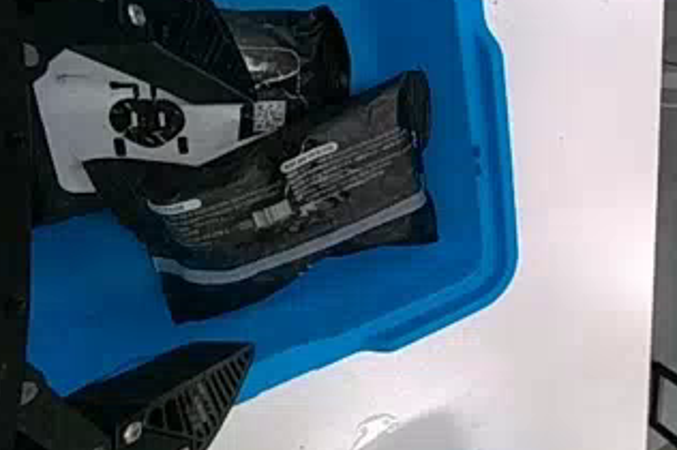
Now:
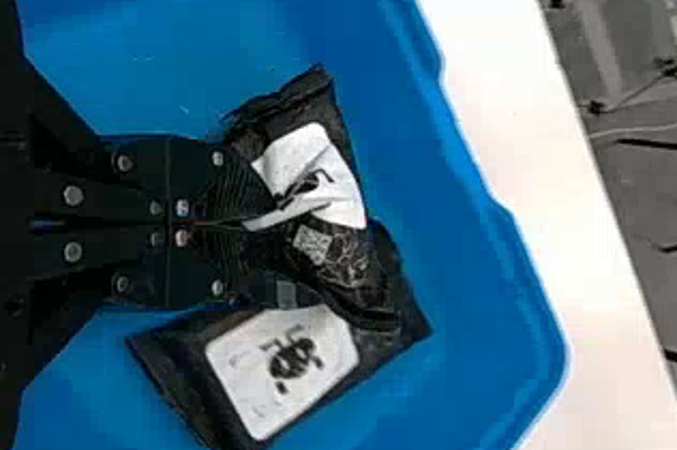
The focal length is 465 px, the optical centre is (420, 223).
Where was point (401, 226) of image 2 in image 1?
[369, 46]
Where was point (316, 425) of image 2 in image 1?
hidden
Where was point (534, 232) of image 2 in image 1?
[547, 139]
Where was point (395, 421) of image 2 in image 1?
hidden
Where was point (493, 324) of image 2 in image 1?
[438, 207]
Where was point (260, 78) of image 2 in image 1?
out of view
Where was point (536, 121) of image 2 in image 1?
[604, 0]
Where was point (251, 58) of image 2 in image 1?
out of view
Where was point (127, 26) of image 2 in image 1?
out of view
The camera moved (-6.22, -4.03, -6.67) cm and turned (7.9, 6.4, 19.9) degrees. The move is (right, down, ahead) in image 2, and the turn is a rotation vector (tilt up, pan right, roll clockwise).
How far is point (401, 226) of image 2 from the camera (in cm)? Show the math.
Match in image 1: (369, 46)
Lens distortion: small
Without the rotation = (369, 46) rotated by (-7.9, -6.4, -19.9) degrees = (273, 148)
Disparity in x = 273 - 401 = -128 px
Pixels from centre = 273 - 420 = -147 px
Depth = (focal length * move right - pixels from centre * move ahead) / disparity = (465 * (-6.22) - (-147) * (-6.67)) / (-128) = (-2892.3 - 980.49) / (-128) = -3872.79 / (-128) = 30.3 cm
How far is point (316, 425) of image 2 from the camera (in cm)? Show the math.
Match in image 1: hidden, so can't triangulate
Estimated depth ≈ 27.6 cm
